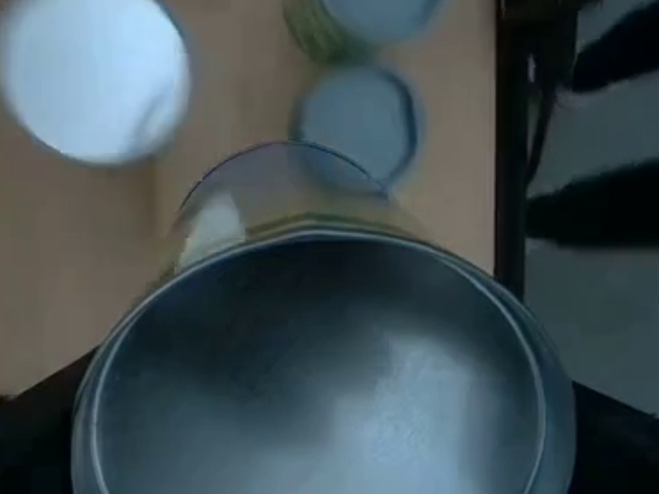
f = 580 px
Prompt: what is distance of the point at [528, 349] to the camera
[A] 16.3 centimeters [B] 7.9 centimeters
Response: [B] 7.9 centimeters

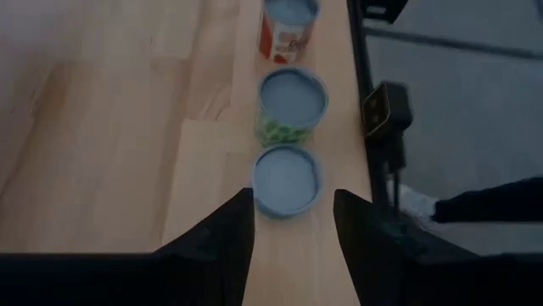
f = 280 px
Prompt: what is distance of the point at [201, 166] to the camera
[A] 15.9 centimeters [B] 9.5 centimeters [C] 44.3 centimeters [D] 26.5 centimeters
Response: [D] 26.5 centimeters

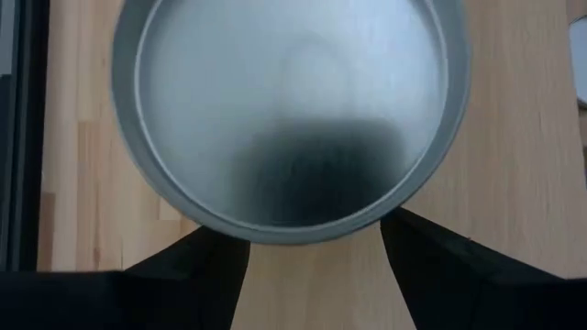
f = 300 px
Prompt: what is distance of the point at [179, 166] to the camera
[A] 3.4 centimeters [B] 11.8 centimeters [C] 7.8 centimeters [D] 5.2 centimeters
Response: [C] 7.8 centimeters

